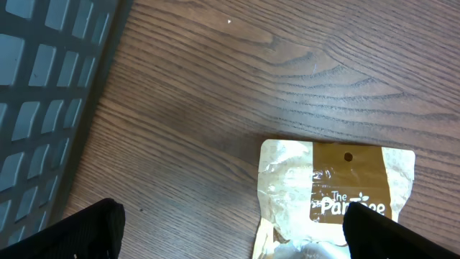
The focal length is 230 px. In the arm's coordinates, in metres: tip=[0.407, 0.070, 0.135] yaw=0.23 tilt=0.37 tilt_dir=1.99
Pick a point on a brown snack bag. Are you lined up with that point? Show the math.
Brown snack bag: pixel (318, 176)
Where the gripper would land: (240, 150)
Offset right in the picture ≈ 0.067 m
Offset up in the picture ≈ -0.013 m
Picture right, in the arm's axes = (cos(yaw), sin(yaw)) = (cos(0.23), sin(0.23)) = (0.974, 0.228)
Picture up, in the arm's axes = (-sin(yaw), cos(yaw)) = (-0.228, 0.974)
Move = offset right × picture right + offset up × picture up = 0.067 × (0.974, 0.228) + (-0.013) × (-0.228, 0.974) = (0.068, 0.003) m
Goal = tip + move = (0.407, 0.070) + (0.068, 0.003) = (0.475, 0.073) m
Length of the move = √(0.068² + 0.003²) = 0.068 m
Lined up (within 0.02 m)? 0.068 ≥ 0.02, so no
